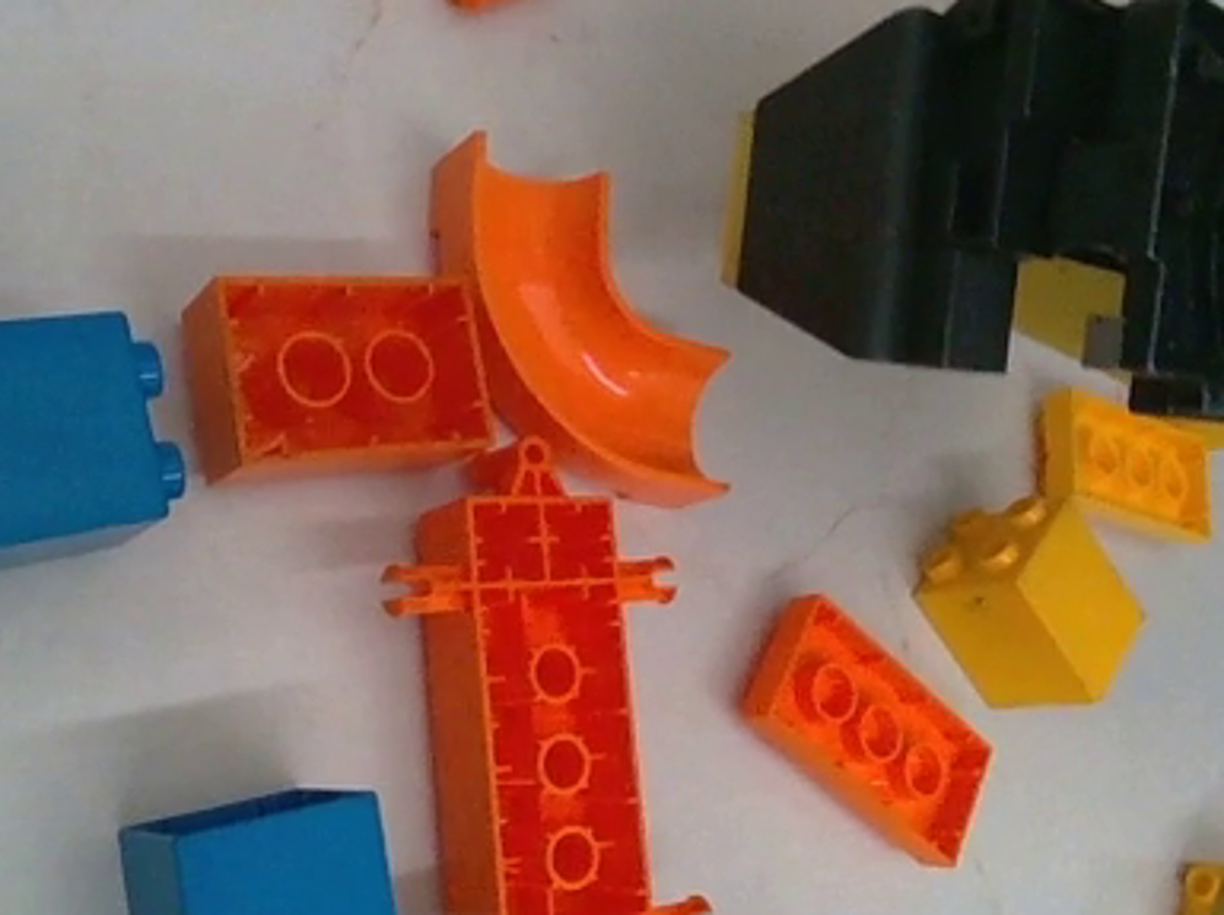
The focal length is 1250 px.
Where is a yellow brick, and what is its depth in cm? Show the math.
Location: (1018, 592)
Edge pixels: (972, 512), (1089, 701)
Span in pixels = sqrt((1089 - 972)^2 + (701 - 512)^2) = 222 px
Real span ≈ 5.2 cm
Distance from the camera = focal length * real span / span in pixels = 1250 * 5.2 / 222 = 29.3 cm
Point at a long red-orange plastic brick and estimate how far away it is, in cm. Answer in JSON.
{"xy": [837, 703], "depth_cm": 27.6}
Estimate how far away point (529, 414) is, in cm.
24.0
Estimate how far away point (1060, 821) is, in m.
0.32
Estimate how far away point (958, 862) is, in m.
0.30
